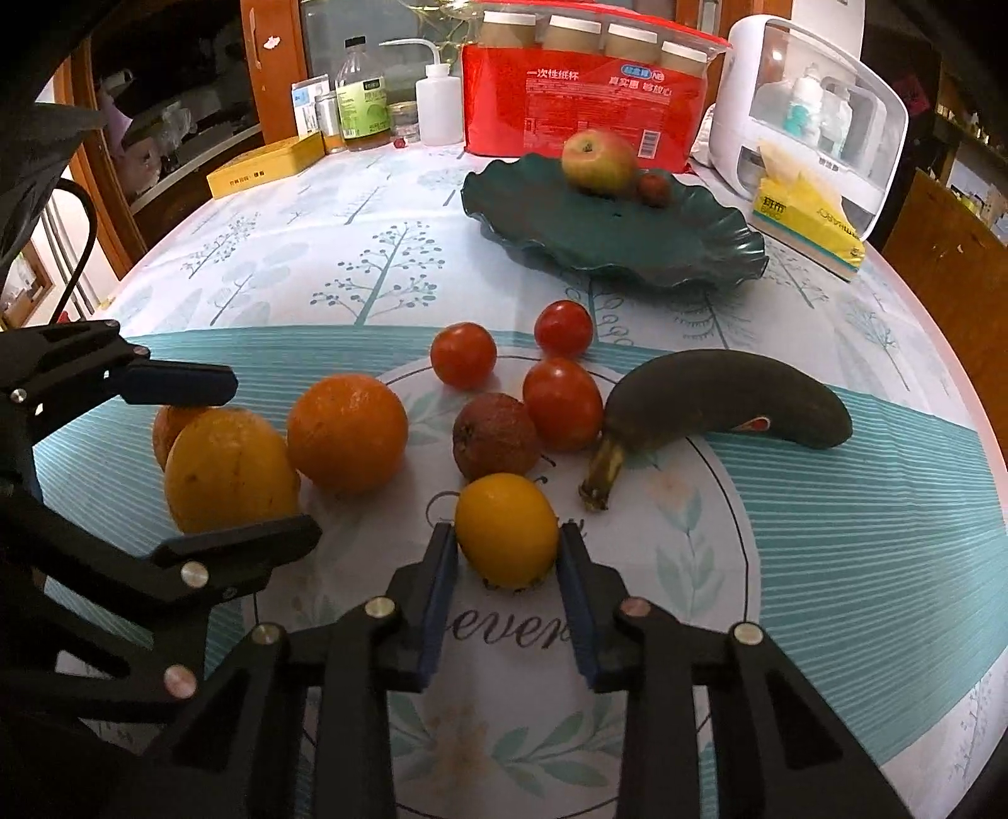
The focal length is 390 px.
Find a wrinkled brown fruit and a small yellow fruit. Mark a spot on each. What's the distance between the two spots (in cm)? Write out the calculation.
Wrinkled brown fruit: pixel (495, 435), depth ≈ 12.8 cm
Small yellow fruit: pixel (508, 530), depth ≈ 10.7 cm
Gap in the image plane ≈ 2.7 cm
Depth gap = 12.8 − 10.7 = 2.1 cm
Distance = √(gap in the image plane² + depth gap²) = √(2.7² + 2.1²) = 3.4 cm
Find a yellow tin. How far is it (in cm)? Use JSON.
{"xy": [268, 166], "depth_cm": 37.6}
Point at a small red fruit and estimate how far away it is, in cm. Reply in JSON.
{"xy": [654, 188], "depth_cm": 27.5}
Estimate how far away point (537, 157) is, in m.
0.301
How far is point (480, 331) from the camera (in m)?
0.160
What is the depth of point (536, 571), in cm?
10.8
